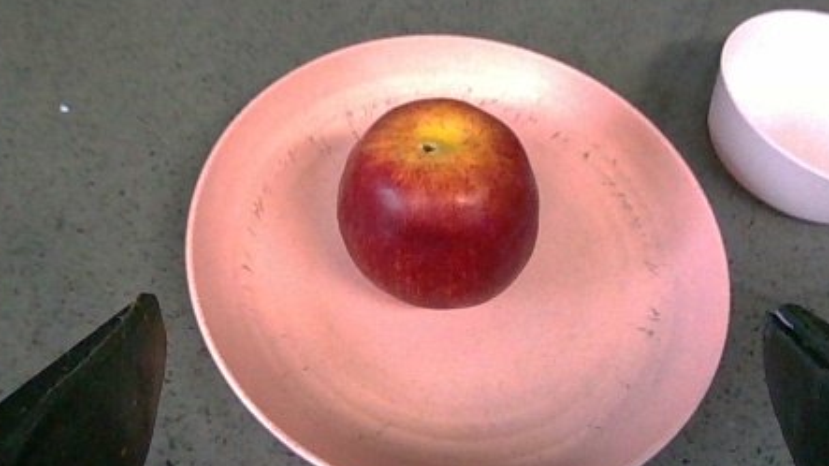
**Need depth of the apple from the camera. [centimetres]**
The camera is 26.5cm from the apple.

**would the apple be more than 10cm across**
no

